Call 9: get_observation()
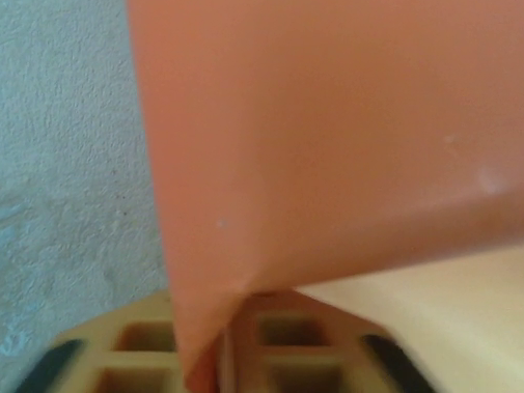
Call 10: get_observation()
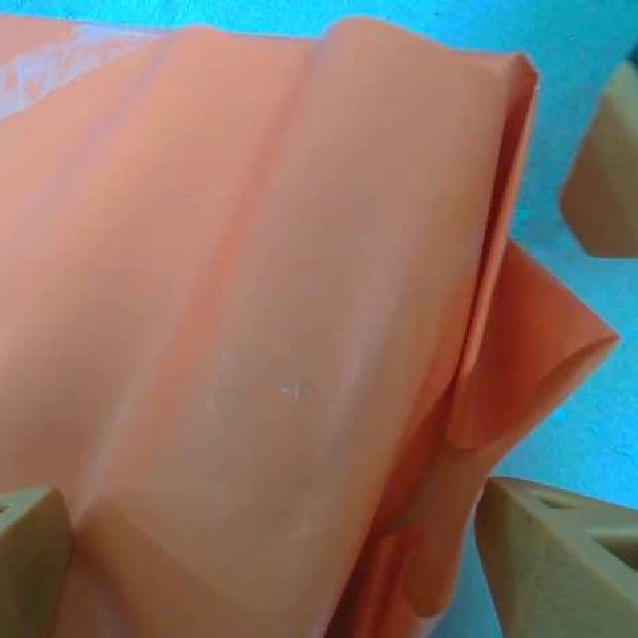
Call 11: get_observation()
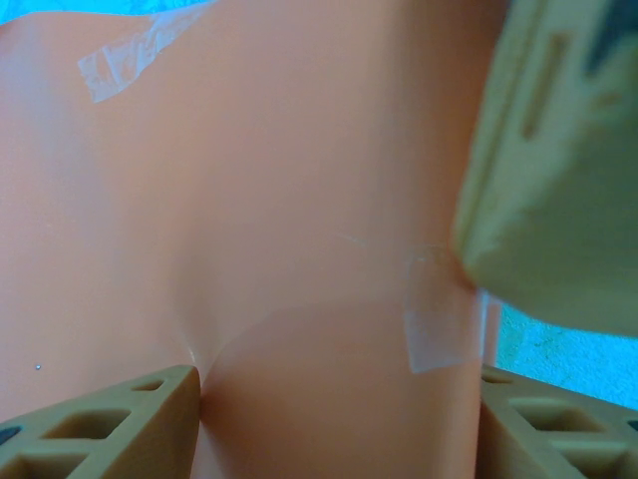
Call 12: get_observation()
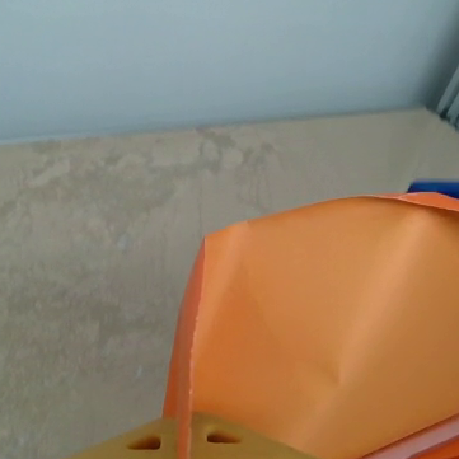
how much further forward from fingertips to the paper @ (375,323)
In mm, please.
20 mm
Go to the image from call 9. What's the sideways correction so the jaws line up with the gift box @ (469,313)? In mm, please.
right 64 mm
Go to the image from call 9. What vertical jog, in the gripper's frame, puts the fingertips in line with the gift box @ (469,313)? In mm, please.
down 12 mm
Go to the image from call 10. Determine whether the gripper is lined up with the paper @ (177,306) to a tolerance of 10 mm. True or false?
false
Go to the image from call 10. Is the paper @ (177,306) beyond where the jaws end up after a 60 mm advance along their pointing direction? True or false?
false
